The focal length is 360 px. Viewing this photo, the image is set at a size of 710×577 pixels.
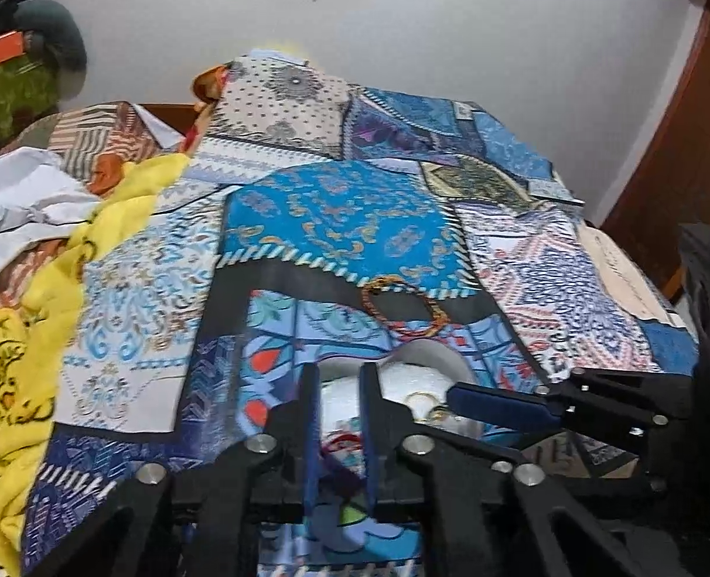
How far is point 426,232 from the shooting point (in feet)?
1.087

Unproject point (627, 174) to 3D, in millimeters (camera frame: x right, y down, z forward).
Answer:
(1747, -719, 1729)

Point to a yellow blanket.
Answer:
(7, 375)

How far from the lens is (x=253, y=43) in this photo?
113.8 centimetres

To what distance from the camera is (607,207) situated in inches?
75.58

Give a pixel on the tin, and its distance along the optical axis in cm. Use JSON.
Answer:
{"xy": [429, 358], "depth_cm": 20.3}

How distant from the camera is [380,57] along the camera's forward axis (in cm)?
125.7

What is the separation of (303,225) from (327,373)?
14.0 cm

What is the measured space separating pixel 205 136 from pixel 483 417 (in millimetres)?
544

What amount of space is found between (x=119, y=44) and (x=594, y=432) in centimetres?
172.8

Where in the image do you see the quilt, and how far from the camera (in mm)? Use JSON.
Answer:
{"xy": [341, 223], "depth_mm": 315}

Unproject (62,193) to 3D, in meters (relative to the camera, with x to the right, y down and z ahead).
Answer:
(-0.513, -0.168, 0.461)

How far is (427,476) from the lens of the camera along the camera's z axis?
0.069 m

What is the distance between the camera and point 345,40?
3.908 feet

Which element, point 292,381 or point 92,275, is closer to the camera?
point 292,381

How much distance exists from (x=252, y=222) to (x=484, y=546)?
0.256 meters

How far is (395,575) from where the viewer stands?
12.7 cm

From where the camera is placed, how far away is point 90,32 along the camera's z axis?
886mm

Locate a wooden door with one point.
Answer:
(703, 129)

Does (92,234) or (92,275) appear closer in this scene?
(92,275)

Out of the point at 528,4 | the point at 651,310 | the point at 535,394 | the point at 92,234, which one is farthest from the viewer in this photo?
the point at 528,4
